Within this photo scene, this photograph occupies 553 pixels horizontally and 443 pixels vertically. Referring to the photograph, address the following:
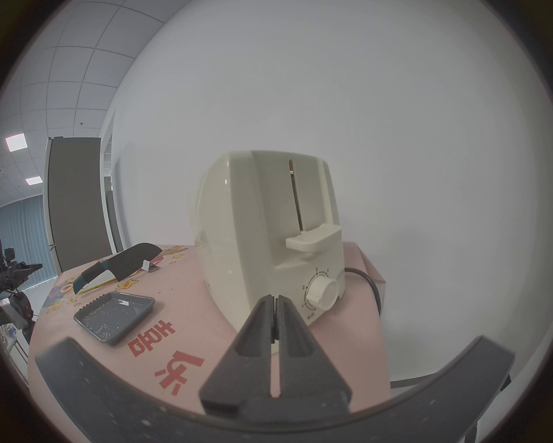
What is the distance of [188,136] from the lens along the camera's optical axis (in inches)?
19.04

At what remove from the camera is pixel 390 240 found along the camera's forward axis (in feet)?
0.965

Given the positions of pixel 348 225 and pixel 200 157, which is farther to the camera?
pixel 200 157

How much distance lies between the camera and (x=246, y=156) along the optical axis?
0.298ft

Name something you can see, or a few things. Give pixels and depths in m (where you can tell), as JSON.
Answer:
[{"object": "round dial", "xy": [320, 292], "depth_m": 0.108}, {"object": "dark cord", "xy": [371, 281]}, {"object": "lever", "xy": [313, 237], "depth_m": 0.105}]

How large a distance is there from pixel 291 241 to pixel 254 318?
2.15 inches

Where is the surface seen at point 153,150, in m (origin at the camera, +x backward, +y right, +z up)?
(-0.599, -0.637, 0.374)

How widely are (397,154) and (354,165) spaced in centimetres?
10.0

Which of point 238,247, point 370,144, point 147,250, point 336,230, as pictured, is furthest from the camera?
point 147,250

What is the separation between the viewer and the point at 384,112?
0.242m

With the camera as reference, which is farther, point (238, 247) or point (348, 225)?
point (348, 225)

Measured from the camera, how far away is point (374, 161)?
277 mm

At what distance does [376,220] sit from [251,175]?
323mm

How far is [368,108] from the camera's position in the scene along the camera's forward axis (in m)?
0.255

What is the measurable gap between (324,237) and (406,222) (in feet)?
1.019

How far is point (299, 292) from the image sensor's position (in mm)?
111

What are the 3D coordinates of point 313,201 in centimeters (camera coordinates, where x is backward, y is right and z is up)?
(-13.2, 3.4, 1.8)

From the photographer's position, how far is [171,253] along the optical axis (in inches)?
19.19
